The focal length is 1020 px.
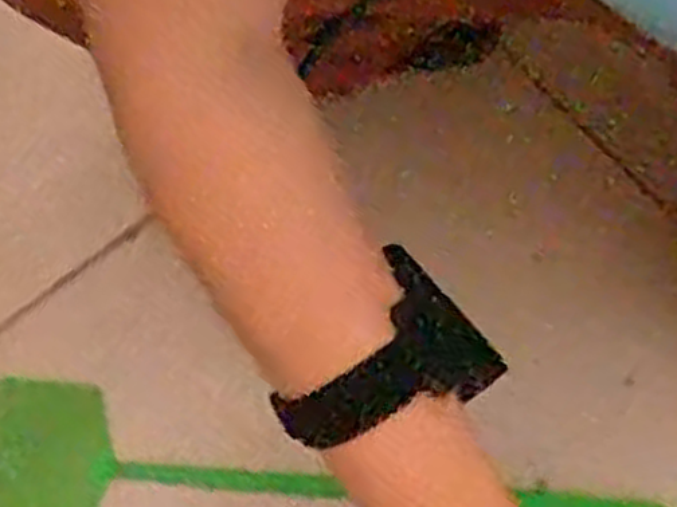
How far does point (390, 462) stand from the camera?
15.35 inches

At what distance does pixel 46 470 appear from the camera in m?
0.661

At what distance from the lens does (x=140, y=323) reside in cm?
70.2

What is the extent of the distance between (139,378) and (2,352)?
0.341 ft

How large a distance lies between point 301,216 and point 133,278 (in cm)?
35.9

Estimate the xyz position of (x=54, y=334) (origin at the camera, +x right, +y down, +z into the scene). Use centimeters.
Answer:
(-20.2, 5.7, 70.3)

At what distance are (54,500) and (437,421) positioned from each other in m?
0.361

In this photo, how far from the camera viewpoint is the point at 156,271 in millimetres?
709

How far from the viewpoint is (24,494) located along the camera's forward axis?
652mm

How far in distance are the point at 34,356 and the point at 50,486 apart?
3.80 inches

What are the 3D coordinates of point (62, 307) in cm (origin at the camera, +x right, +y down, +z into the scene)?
(-19.8, 3.8, 71.1)

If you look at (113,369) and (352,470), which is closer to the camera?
(352,470)

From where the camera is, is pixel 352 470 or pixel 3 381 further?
pixel 3 381

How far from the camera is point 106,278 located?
2.349ft

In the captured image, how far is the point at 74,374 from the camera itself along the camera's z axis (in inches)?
27.31

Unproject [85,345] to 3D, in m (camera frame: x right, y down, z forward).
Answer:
(-0.179, 0.065, 0.701)

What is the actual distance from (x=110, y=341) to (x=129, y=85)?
0.385 m

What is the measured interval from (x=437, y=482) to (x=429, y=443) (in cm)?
1.5

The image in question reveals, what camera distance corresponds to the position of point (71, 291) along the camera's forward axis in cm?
71.5

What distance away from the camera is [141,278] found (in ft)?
2.330
